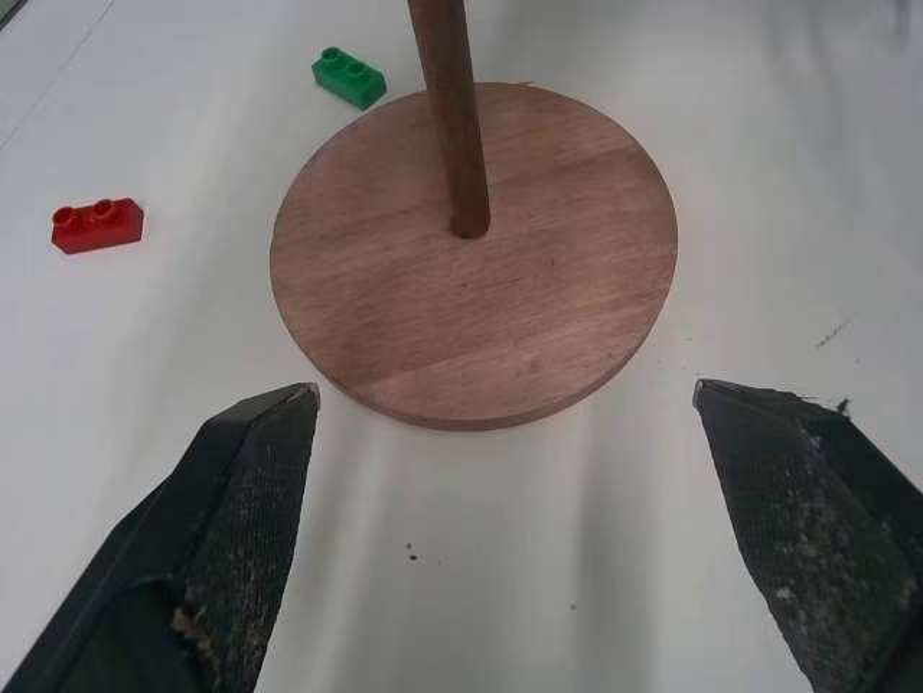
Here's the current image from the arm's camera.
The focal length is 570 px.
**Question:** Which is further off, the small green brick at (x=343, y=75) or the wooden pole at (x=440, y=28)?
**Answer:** The small green brick

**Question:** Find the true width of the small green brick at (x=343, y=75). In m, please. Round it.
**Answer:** 0.02 meters

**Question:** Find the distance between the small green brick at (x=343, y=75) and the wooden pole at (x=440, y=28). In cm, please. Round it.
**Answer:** 13 centimeters

